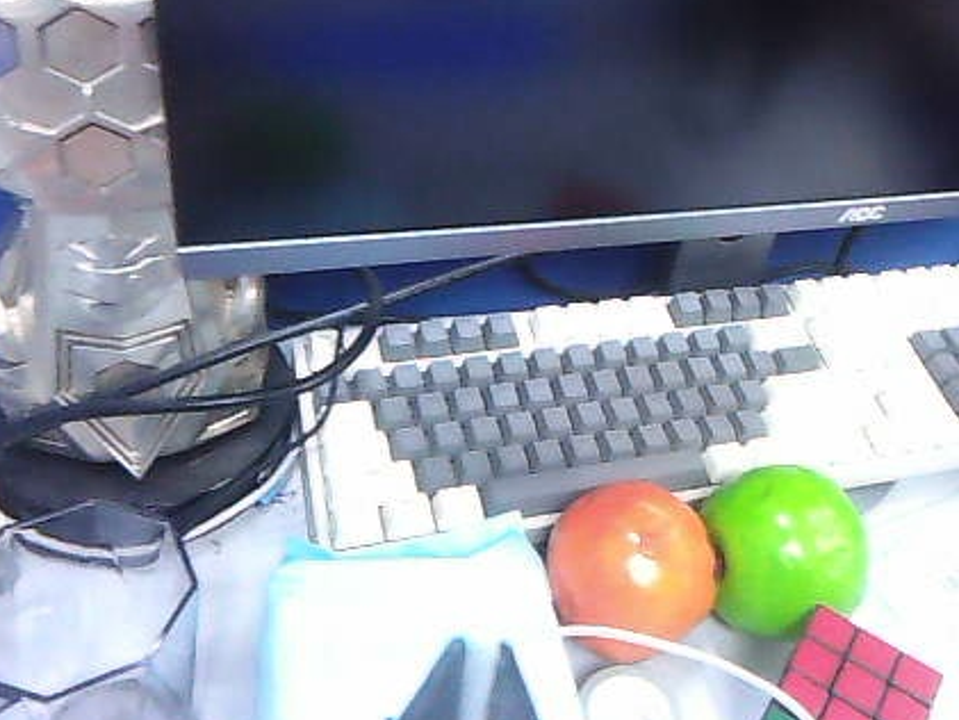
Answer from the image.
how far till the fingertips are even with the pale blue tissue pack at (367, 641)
Roughly 22.2 centimeters
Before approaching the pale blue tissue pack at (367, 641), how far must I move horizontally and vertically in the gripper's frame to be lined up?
Left by 7.8 centimeters, then down by 26.2 centimeters
